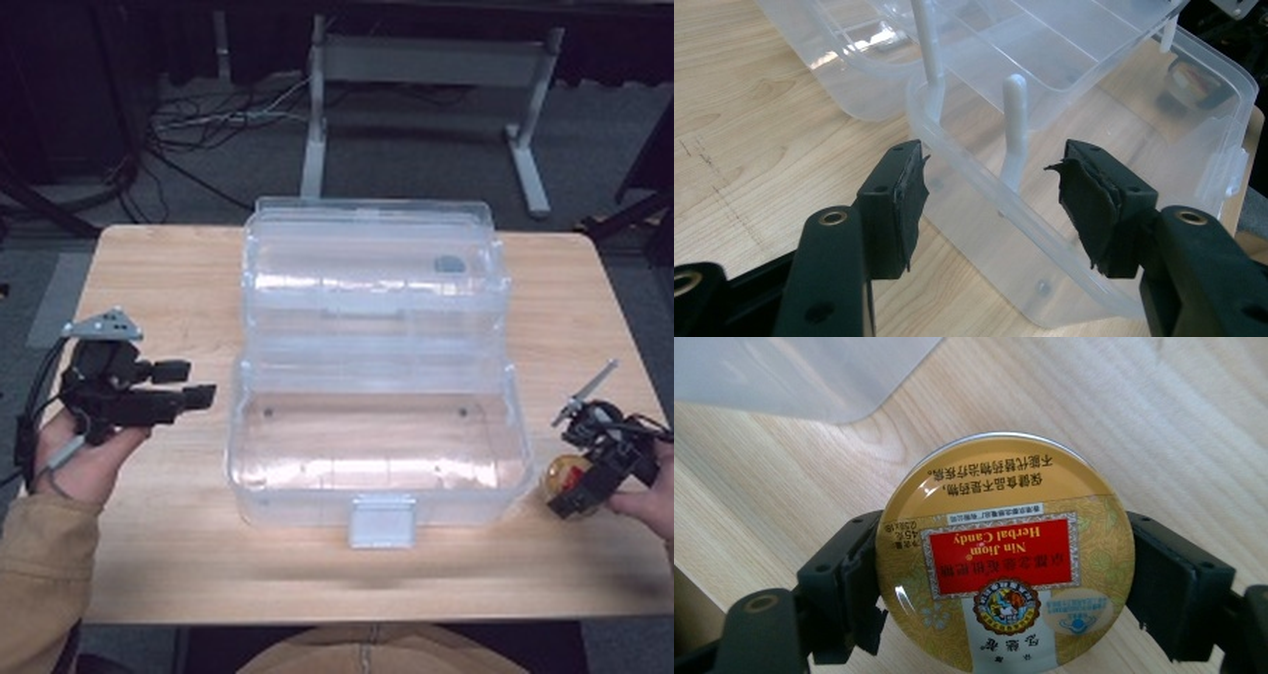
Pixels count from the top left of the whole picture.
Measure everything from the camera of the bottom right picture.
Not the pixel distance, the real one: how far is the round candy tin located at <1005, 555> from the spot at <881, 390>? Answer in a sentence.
The Euclidean distance from the round candy tin located at <1005, 555> to the spot at <881, 390> measures 9.2 cm.

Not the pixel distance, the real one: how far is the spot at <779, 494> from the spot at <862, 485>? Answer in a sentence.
The Euclidean distance from the spot at <779, 494> to the spot at <862, 485> measures 3.9 cm.

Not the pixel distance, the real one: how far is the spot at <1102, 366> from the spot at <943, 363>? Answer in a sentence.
The Euclidean distance from the spot at <1102, 366> to the spot at <943, 363> measures 6.1 cm.

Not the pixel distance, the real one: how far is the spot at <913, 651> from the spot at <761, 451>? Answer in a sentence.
The Euclidean distance from the spot at <913, 651> to the spot at <761, 451> measures 11.3 cm.

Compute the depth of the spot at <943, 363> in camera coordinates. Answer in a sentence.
The spot at <943, 363> is at a depth of 12.1 cm.

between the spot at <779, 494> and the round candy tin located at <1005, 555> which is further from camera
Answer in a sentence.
Of the spot at <779, 494> and the round candy tin located at <1005, 555>, the one farther from the camera is the spot at <779, 494>.

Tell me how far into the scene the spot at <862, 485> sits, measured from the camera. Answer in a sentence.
From the viewpoint of this photo, the spot at <862, 485> is 13.2 cm away.

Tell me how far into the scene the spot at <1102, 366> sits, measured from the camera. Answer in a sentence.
The distance between the lens and the spot at <1102, 366> is 11.6 cm.

